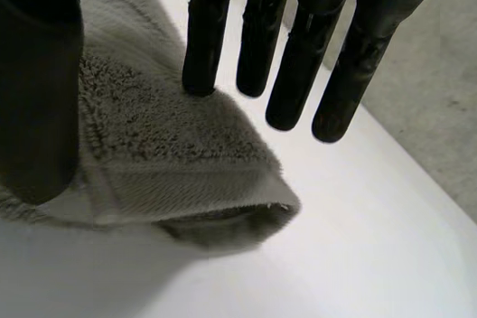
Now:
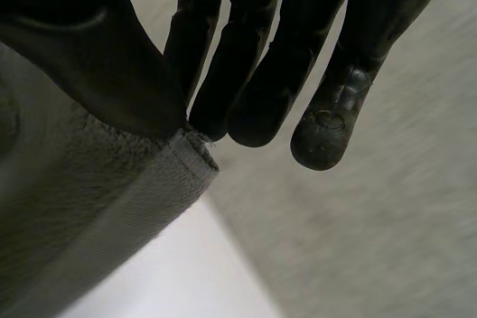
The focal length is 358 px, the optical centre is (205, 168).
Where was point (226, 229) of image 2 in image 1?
[364, 106]
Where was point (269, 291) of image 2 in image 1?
[420, 160]
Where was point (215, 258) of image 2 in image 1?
[366, 130]
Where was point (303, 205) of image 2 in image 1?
[455, 60]
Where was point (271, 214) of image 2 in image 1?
[415, 79]
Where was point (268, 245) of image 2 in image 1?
[415, 112]
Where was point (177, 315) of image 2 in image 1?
[360, 173]
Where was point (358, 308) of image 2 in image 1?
out of view
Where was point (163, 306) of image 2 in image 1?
[347, 165]
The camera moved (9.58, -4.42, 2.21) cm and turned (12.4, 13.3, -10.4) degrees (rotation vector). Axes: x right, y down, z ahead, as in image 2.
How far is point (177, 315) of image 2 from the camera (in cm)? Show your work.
In image 1: (360, 173)
Lens distortion: small
Corrected for the turn = (360, 173) rotated by (-12.4, -13.3, 10.4) degrees = (262, 269)
Parallax in x = 262 - 177 = 85 px
Pixels from centre = 262 - 205 = 57 px
Depth = (focal length * move right - pixels from centre * move ahead) / parallax = (358 * 9.58 - 57 * 2.21) / 85 = (3429.64 - 125.97) / 85 = 3303.67 / 85 = 38.9 cm
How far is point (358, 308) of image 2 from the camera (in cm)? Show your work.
In image 1: out of view, so can't triangulate
Depth ~ 62.2 cm
